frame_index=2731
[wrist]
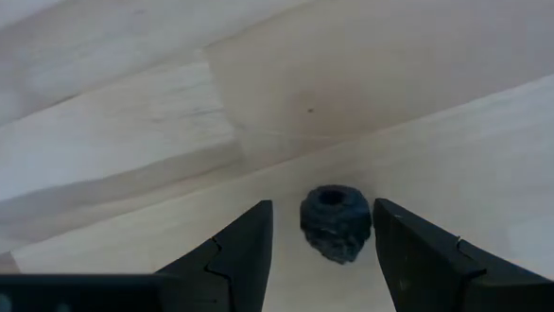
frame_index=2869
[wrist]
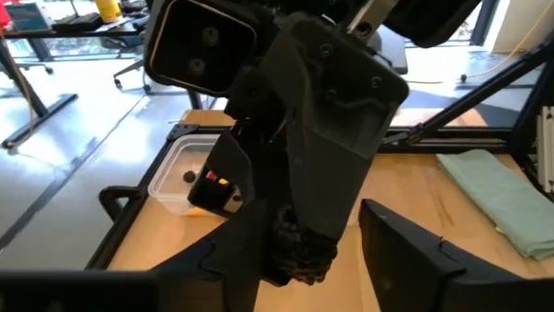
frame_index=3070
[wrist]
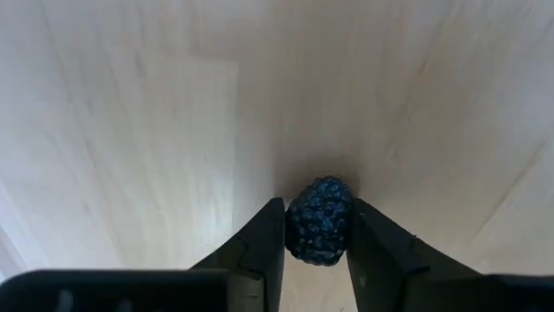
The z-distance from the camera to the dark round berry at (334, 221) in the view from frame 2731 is 9.9 cm.
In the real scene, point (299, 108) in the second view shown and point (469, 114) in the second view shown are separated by 73.8 cm, point to point.
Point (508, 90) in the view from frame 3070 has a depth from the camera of 8.3 cm.
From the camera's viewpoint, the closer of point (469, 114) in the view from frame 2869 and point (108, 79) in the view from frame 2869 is point (469, 114) in the view from frame 2869.
